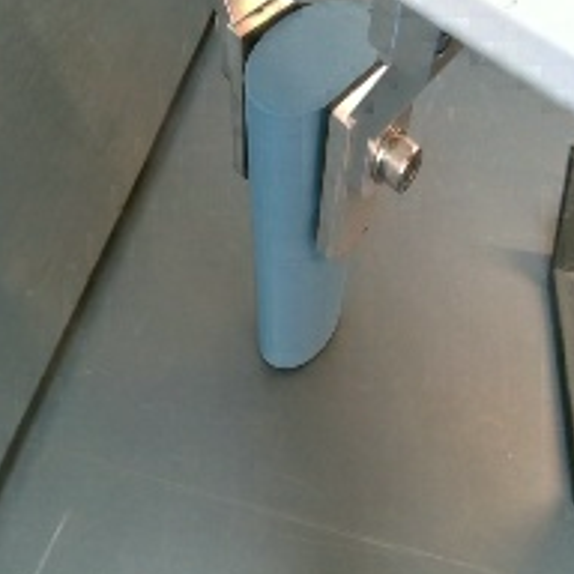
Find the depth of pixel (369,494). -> 17.3 centimetres
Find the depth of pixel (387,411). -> 18.8 centimetres
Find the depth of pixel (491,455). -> 17.7 centimetres
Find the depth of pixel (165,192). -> 25.1 centimetres
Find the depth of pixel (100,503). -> 17.4 centimetres
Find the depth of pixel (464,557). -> 16.1 centimetres
